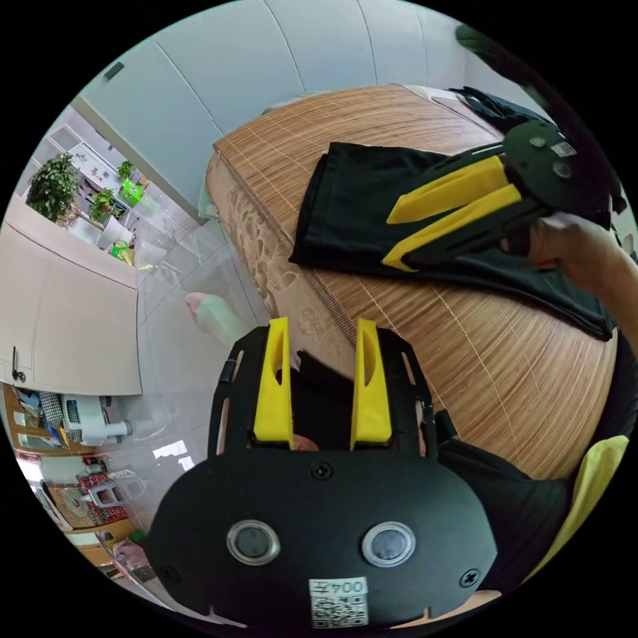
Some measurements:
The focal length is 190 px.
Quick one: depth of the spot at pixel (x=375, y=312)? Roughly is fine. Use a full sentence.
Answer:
From where the picture was taken, the spot at pixel (x=375, y=312) is about 28 cm away.
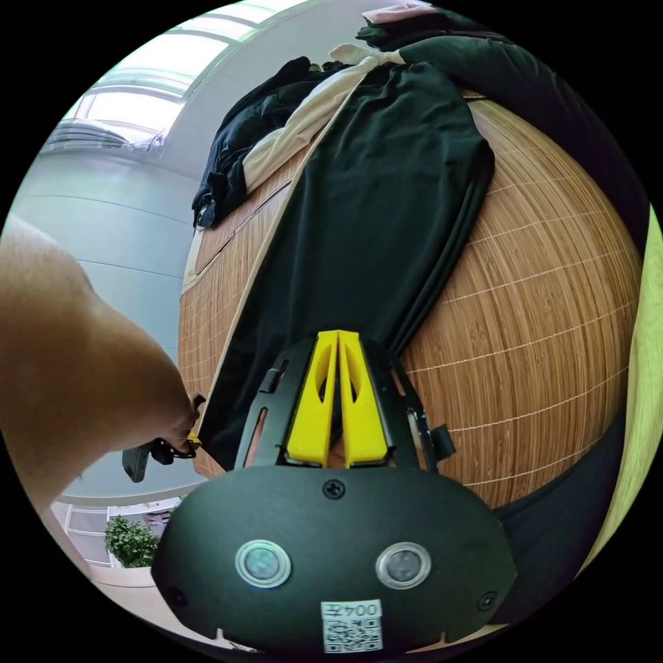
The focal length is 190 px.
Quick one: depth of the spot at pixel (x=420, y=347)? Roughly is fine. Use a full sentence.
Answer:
From where the picture was taken, the spot at pixel (x=420, y=347) is about 24 cm away.
